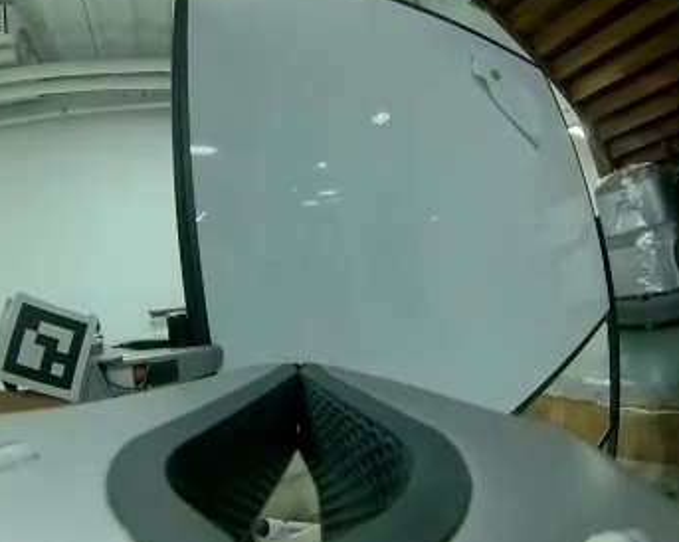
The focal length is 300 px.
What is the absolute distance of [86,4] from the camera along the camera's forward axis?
989 millimetres

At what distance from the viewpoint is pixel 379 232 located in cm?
41.5

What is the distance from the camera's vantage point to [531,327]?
0.599 metres

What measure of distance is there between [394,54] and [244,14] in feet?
0.959

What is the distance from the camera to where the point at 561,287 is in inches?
27.04

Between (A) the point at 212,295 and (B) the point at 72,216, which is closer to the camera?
(A) the point at 212,295

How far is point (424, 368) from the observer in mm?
439

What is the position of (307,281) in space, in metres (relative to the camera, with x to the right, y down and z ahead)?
(-0.037, 0.013, 0.357)

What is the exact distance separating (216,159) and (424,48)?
52.4 centimetres

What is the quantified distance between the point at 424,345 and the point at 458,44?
0.702 m

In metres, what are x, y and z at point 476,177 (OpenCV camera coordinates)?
(0.268, -0.174, 0.543)

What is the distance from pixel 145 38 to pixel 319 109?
2.213m

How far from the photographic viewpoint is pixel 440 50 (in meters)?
0.556

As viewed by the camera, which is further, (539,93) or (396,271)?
(539,93)

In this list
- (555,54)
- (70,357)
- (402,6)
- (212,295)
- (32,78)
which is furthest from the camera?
(555,54)

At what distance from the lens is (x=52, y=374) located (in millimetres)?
158

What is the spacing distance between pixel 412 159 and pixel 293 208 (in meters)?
0.232

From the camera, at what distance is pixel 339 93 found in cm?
40.5

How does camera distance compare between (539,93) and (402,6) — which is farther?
(539,93)

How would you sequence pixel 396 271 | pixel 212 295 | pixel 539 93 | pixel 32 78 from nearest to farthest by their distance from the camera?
pixel 212 295 < pixel 396 271 < pixel 539 93 < pixel 32 78

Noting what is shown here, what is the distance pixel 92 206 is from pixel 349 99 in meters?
2.156

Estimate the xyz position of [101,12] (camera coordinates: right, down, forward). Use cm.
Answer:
(-149.7, -161.1, 110.1)

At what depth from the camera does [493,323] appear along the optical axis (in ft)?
1.740
